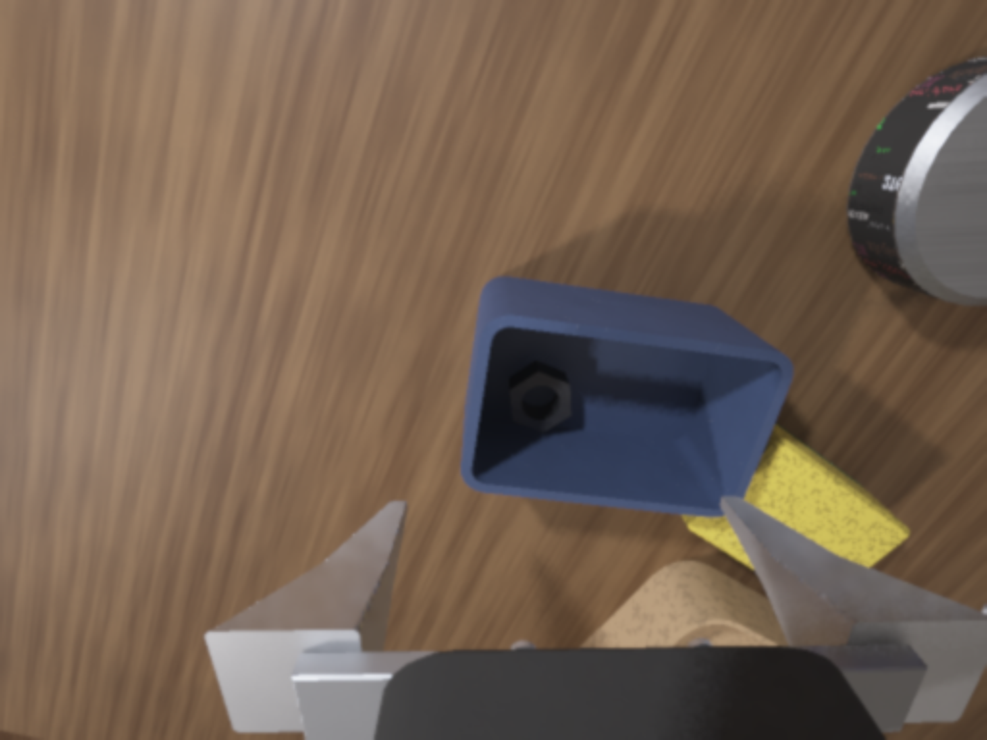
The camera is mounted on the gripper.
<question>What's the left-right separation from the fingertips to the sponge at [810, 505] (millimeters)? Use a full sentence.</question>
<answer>I need to move sideways to line up with the sponge at [810, 505], and the move is 114 mm right.</answer>
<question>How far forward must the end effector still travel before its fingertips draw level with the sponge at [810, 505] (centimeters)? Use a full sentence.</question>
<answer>In the pointing direction, the distance still to close between the jaws and the sponge at [810, 505] is 4.7 cm.</answer>
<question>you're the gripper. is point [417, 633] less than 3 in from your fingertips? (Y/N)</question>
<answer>N</answer>
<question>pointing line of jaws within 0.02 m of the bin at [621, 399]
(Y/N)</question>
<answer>N</answer>
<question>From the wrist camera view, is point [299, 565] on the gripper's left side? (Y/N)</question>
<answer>Y</answer>
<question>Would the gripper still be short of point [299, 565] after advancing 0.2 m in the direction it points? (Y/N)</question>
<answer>N</answer>
